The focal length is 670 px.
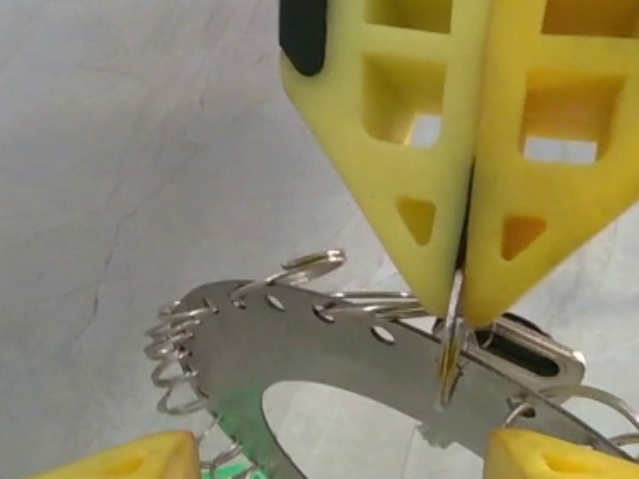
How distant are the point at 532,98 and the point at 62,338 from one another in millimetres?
250

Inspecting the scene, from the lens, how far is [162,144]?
35.6cm

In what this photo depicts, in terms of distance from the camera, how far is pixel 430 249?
8.2 centimetres

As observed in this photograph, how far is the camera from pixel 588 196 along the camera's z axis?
73 mm

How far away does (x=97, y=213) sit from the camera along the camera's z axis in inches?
12.77

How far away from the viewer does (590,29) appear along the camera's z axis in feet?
0.251

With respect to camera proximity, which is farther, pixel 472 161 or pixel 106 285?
pixel 106 285

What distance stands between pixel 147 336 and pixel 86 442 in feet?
0.157

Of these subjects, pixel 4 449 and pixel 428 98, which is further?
pixel 4 449

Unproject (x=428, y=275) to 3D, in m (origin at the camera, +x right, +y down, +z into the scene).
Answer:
(0.014, 0.004, 0.083)

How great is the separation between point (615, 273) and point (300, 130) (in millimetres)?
174

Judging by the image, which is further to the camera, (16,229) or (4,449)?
(16,229)

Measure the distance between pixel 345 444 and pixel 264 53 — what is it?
0.249m

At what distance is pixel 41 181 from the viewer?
0.339m

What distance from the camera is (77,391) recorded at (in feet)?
0.869

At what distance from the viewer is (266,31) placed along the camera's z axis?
42.2cm

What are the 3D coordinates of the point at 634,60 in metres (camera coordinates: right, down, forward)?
(0.033, -0.018, 0.067)
